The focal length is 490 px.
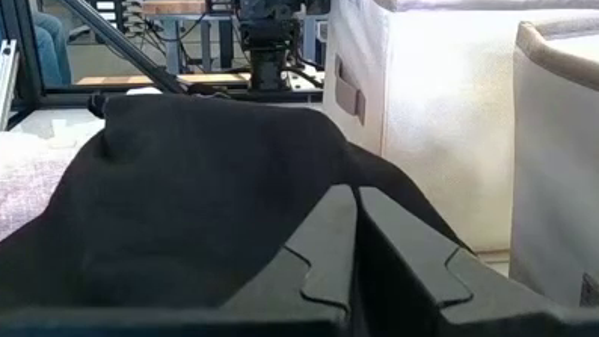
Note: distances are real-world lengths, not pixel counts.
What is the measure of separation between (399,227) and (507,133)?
312 millimetres

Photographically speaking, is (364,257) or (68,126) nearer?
(364,257)

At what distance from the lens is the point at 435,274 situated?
0.221 feet

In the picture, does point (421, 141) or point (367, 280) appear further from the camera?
point (421, 141)

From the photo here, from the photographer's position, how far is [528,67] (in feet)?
0.69

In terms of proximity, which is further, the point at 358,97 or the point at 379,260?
the point at 358,97

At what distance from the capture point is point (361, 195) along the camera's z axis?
9.9 cm

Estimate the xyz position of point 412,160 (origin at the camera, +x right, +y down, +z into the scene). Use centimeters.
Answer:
(8.4, -0.6, 36.3)

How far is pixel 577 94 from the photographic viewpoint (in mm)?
187

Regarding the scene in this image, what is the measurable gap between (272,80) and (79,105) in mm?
337

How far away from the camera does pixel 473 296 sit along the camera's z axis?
2.42 inches

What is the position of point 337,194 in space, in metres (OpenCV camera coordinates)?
(0.008, 0.005, 0.100)

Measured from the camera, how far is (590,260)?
202 millimetres

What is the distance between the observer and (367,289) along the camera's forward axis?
0.290 feet

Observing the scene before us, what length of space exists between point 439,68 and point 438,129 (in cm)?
4.6

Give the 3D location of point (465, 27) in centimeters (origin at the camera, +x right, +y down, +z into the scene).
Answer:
(11.1, -9.4, 31.7)

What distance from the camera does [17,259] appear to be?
271 mm

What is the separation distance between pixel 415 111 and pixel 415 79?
0.02 m

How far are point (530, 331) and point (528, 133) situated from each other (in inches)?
8.41

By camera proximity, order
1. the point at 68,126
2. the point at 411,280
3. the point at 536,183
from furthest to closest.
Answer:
the point at 68,126 → the point at 536,183 → the point at 411,280

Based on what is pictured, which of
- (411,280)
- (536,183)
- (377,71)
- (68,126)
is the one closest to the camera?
(411,280)

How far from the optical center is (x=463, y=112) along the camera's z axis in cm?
34.8

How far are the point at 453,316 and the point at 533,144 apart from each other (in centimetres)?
20.0
